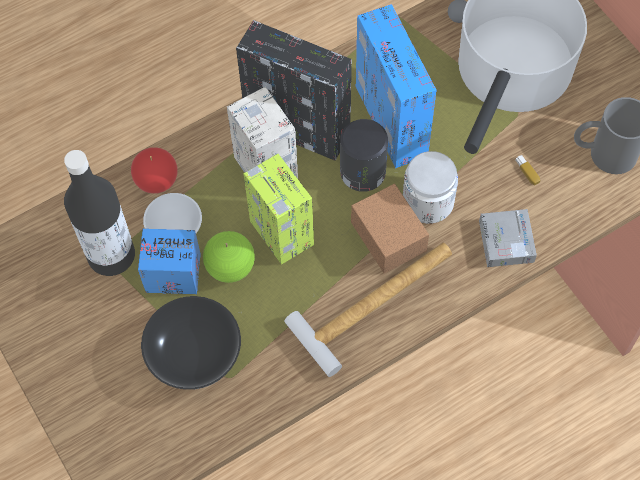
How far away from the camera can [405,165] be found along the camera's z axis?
6.733 ft

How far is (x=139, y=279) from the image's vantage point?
1969 mm

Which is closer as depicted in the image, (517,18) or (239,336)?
(239,336)

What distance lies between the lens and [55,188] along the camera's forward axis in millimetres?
3068

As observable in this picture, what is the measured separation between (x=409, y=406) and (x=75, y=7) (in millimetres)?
1380

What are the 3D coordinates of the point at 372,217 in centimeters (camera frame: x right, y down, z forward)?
(8.1, -3.5, 194.3)

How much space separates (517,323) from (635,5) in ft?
3.285

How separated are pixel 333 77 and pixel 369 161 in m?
0.151

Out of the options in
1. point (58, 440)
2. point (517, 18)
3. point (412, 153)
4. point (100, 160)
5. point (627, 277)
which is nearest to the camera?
point (58, 440)

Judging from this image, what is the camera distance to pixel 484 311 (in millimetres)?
2911

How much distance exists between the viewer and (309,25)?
3269mm

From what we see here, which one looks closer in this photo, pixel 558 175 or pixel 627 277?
pixel 558 175

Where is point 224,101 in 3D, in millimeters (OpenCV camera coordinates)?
(-240, -348, 3170)

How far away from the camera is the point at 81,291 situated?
1963 mm

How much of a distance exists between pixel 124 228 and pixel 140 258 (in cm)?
5.1

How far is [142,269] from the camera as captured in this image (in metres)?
1.882

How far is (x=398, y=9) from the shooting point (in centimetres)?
328.7
